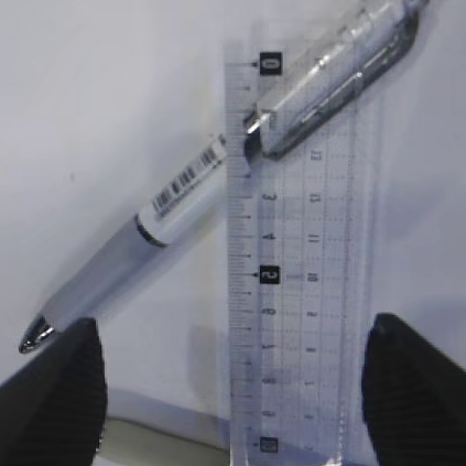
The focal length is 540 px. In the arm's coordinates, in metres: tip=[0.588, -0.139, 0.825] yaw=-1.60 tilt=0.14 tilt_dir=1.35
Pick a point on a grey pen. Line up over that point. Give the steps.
Grey pen: pixel (371, 38)
Spot straight below the gripper: (239, 286)
Offset right in the picture ≈ 0.027 m
Offset up in the picture ≈ 0.062 m
Picture right, in the arm's axes = (cos(yaw), sin(yaw)) = (cos(-1.60), sin(-1.60)) = (-0.029, -1.000)
Picture up, in the arm's axes = (-sin(yaw), cos(yaw)) = (1.000, -0.029)
Move = offset right × picture right + offset up × picture up = 0.027 × (-0.029, -1.000) + 0.062 × (1.000, -0.029) = (0.061, -0.029) m
Target = tip + move = (0.588, -0.139) + (0.061, -0.029) = (0.649, -0.168) m
Length of the move = √(0.061² + (-0.029)²) = 0.068 m
Lined up to begin with (within 0.02 m)? 0.068 ≥ 0.02, so no
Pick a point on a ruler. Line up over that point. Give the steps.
Ruler: pixel (301, 208)
Spot straight below the gripper: (239, 286)
Offset right in the picture ≈ 0.014 m
Offset up in the picture ≈ 0.020 m
Picture right, in the arm's axes = (cos(yaw), sin(yaw)) = (cos(-1.60), sin(-1.60)) = (-0.029, -1.000)
Picture up, in the arm's axes = (-sin(yaw), cos(yaw)) = (1.000, -0.029)
Move = offset right × picture right + offset up × picture up = 0.014 × (-0.029, -1.000) + 0.020 × (1.000, -0.029) = (0.020, -0.015) m
Target = tip + move = (0.588, -0.139) + (0.020, -0.015) = (0.608, -0.154) m
Length of the move = √(0.020² + (-0.015)²) = 0.025 m
Lined up to begin with (within 0.02 m)? 0.025 ≥ 0.02, so no
